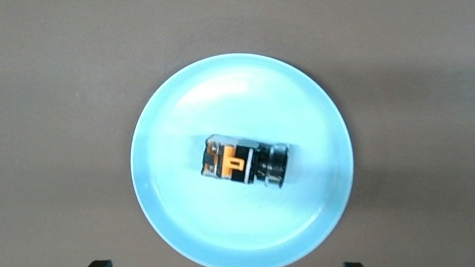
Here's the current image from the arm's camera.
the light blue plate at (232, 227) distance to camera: 341 mm
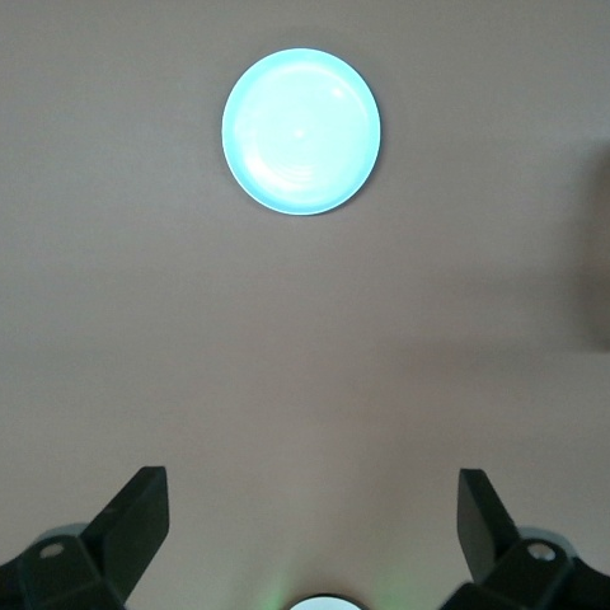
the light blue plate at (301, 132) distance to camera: 579 mm
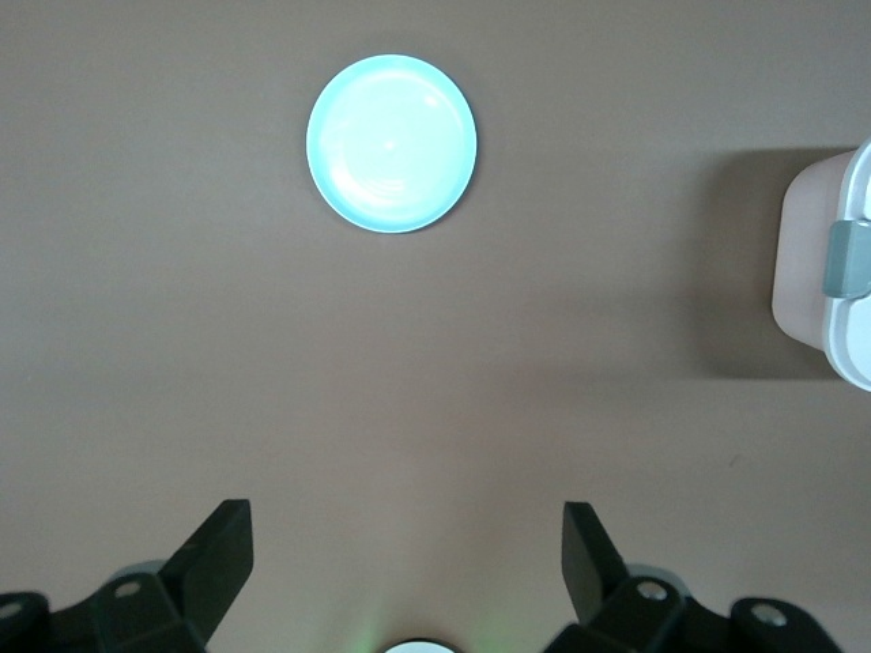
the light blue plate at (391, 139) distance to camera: 578 mm
